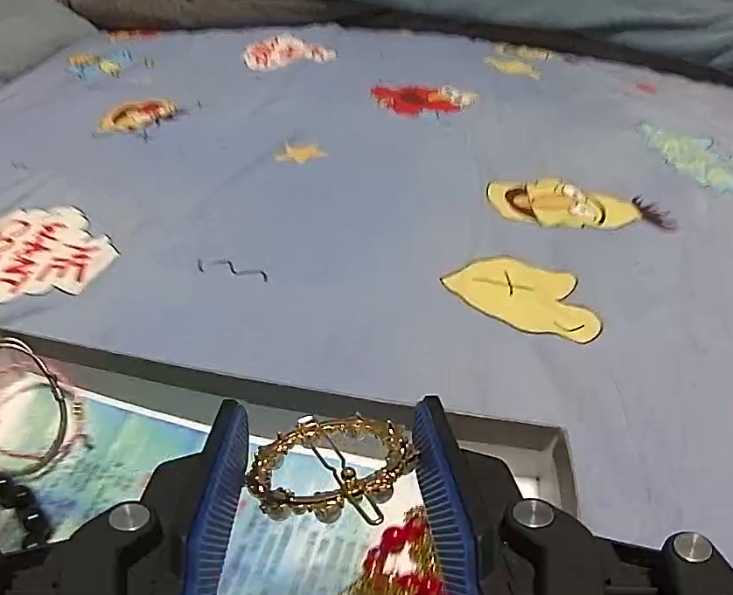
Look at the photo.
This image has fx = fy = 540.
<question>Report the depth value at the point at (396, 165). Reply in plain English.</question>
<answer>Measured from the camera, the point at (396, 165) is 464 millimetres away.</answer>
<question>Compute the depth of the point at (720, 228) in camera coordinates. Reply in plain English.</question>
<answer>The point at (720, 228) lies at roughly 387 millimetres from the camera.</answer>
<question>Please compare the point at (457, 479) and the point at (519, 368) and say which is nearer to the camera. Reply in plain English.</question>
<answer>Of the point at (457, 479) and the point at (519, 368), the lower depth value goes to the point at (457, 479).</answer>
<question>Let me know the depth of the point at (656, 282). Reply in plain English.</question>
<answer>Looking through the camera, the point at (656, 282) is about 327 millimetres away.</answer>
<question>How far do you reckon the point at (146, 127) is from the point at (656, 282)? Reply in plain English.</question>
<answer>A straight line from the point at (146, 127) to the point at (656, 282) would be 533 millimetres long.</answer>
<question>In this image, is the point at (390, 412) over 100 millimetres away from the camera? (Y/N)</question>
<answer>Y.</answer>
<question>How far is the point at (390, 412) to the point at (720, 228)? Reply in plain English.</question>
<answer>In the real scene, the point at (390, 412) and the point at (720, 228) are separated by 360 millimetres, point to point.</answer>
